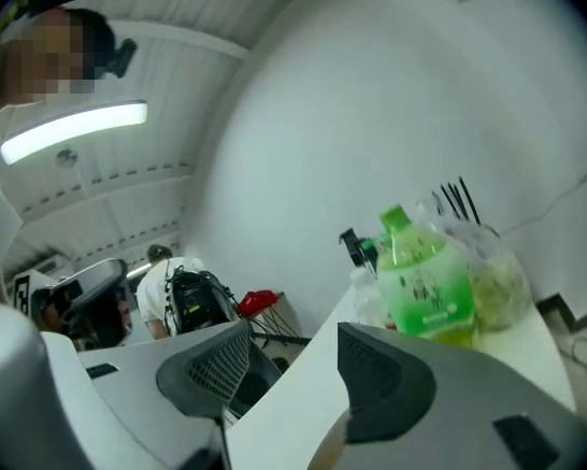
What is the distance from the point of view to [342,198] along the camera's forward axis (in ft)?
3.151

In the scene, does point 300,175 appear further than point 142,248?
No

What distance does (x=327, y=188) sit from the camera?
100.0 cm

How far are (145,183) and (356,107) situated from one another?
7.816 feet

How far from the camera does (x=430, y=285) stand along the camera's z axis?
0.451 ft

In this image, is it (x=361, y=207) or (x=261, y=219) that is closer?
(x=361, y=207)

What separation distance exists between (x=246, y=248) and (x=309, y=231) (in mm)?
889

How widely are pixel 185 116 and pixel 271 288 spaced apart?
7.060ft

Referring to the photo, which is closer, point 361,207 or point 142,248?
point 361,207

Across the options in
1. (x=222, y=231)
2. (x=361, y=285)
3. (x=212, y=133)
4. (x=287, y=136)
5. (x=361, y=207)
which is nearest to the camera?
(x=361, y=285)

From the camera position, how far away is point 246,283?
2077 mm

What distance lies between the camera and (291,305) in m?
1.616

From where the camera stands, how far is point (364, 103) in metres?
0.694

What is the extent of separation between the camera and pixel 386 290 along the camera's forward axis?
0.569 ft

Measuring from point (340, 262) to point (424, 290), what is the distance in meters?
1.002

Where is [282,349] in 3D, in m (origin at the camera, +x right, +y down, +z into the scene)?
(-0.142, 1.521, 1.873)

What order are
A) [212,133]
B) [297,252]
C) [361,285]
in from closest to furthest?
[361,285]
[297,252]
[212,133]

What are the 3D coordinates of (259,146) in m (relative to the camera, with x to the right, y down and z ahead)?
(-0.270, -0.719, 1.217)

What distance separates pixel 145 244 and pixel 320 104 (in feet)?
13.037

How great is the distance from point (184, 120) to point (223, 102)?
0.509m

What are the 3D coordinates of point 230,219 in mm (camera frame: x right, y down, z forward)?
(-730, -179, 1804)

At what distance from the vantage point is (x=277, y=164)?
3.840ft

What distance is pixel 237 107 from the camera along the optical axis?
1216 mm
